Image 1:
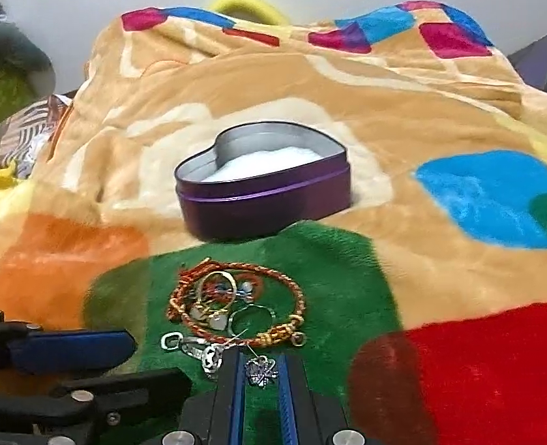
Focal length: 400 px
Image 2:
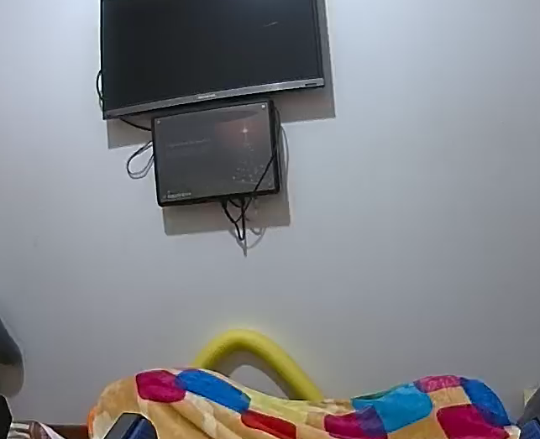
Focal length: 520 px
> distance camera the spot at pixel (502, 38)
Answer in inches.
59.8 inches
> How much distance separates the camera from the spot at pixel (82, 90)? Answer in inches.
68.2 inches
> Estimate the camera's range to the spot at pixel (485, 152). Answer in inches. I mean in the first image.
10.1 inches
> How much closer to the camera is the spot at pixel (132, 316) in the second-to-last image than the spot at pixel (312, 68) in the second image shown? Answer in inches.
53.4 inches
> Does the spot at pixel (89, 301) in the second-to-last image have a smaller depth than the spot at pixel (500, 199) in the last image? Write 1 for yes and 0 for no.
1
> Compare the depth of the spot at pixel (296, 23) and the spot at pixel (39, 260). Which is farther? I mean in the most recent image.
the spot at pixel (39, 260)
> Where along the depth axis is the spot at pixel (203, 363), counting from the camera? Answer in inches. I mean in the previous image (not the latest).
6.3 inches
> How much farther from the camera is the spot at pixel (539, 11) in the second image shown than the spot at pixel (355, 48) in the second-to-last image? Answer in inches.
31.6 inches
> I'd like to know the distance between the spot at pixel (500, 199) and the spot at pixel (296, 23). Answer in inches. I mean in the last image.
33.4 inches
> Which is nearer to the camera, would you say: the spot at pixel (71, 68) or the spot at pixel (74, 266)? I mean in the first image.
the spot at pixel (74, 266)
